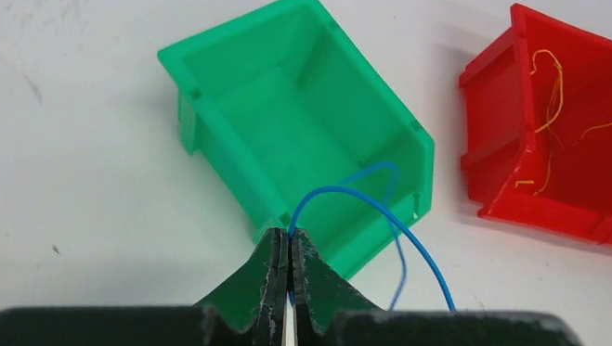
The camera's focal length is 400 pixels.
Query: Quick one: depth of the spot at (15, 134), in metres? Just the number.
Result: 0.269
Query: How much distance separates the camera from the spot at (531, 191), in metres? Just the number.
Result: 0.383
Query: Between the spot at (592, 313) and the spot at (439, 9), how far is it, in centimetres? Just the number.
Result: 33.2
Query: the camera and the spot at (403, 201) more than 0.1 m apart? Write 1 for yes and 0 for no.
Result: 1
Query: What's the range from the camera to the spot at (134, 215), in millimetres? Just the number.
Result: 272
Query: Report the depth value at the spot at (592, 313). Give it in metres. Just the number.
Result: 0.356
